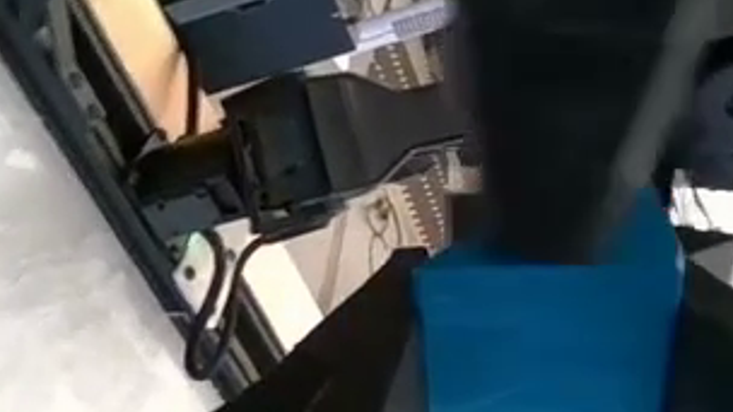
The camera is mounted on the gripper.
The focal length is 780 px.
I need to know which is nearer the camera, the block @ [546, 357] or the spot at [131, 249]. Answer: Of the block @ [546, 357] and the spot at [131, 249], nearest the camera position is the block @ [546, 357].
Could you estimate how far the spot at [312, 25] is from the camera? Answer: The distance between the camera and the spot at [312, 25] comes out to 85.5 inches.
distance the spot at [481, 271] and the block @ [546, 357] Answer: A straight line from the spot at [481, 271] to the block @ [546, 357] would be 0.5 inches long.
Is it the spot at [85, 20] or the spot at [497, 208] that's farther from the camera? Answer: Of the two, the spot at [85, 20] and the spot at [497, 208], the farther is the spot at [85, 20].
Need depth of the spot at [107, 331] from the camera. Answer: The range from the camera to the spot at [107, 331] is 18.0 inches.
Tell me how far into the scene the spot at [616, 80] sits, measured from the camera. Answer: The picture puts the spot at [616, 80] at a depth of 3.9 inches.
